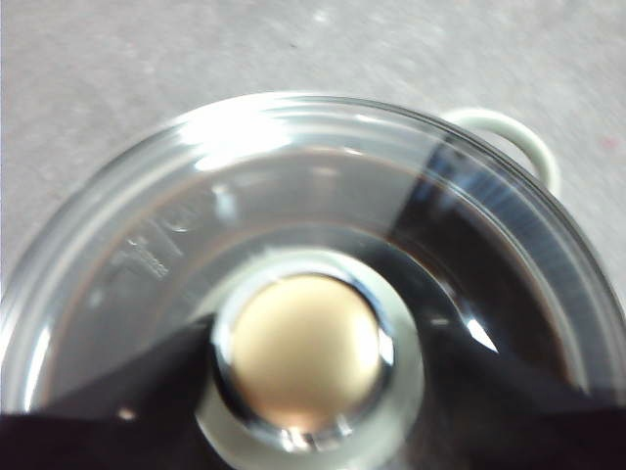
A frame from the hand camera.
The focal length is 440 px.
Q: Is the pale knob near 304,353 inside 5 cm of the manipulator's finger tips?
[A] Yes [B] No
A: [A]
